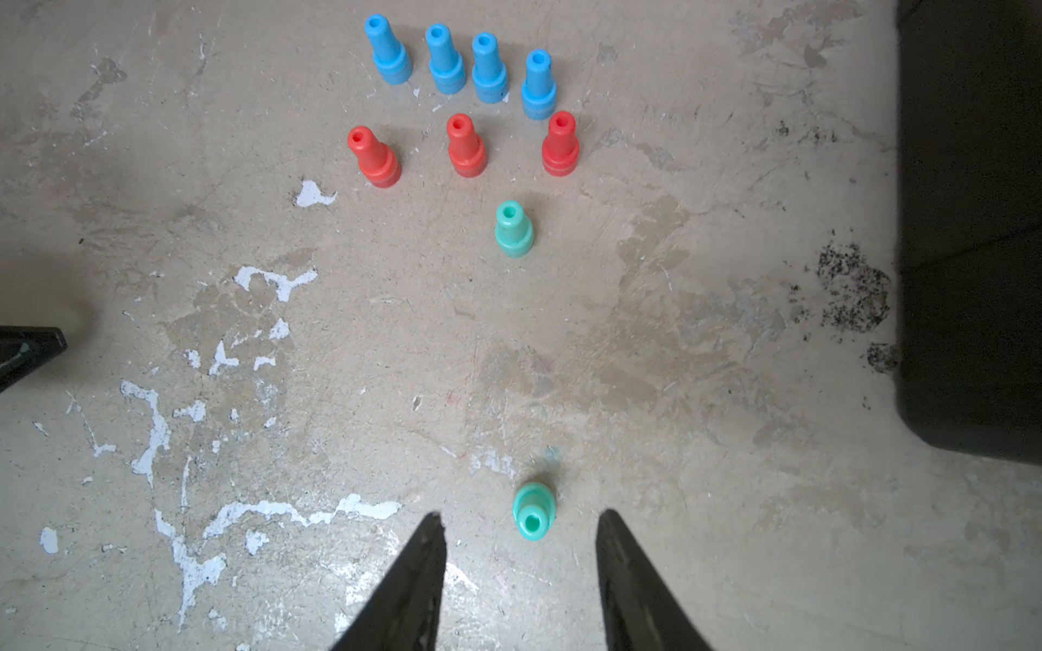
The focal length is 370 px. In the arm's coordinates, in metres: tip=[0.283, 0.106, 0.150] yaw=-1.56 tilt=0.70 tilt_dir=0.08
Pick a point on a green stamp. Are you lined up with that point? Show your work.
Green stamp: at (532, 511)
Spot straight below the gripper: (533, 466)
Offset right in the picture: about 0.000 m
Offset up in the picture: about -0.018 m
Picture right, in the arm's axes = (cos(yaw), sin(yaw)) = (cos(-1.56), sin(-1.56)) = (0.011, -1.000)
Picture up, in the arm's axes = (-sin(yaw), cos(yaw)) = (1.000, 0.011)
Move = offset right * picture right + offset up * picture up = 0.000 * (0.011, -1.000) + (-0.018) * (1.000, 0.011) = (-0.018, 0.000) m
New position = tip + move = (0.283, 0.106) + (-0.018, 0.000) = (0.265, 0.106) m
Length of the move = sqrt((-0.018)^2 + 0.000^2) = 0.018 m
Lined up (within 0.02 m)? 0.018 < 0.02, so yes
